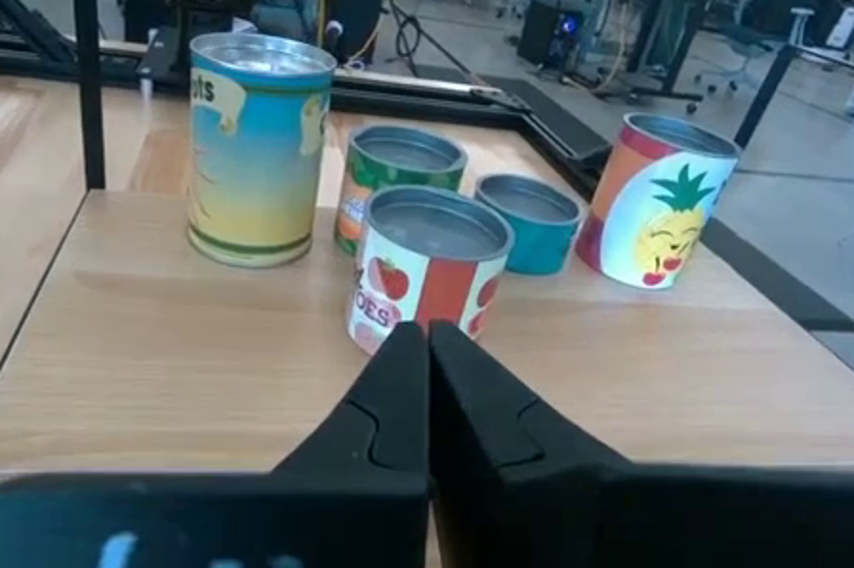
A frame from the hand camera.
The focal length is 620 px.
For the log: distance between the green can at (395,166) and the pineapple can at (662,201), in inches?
5.7
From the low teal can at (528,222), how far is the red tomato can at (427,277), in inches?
4.7
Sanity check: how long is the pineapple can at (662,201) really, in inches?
3.9
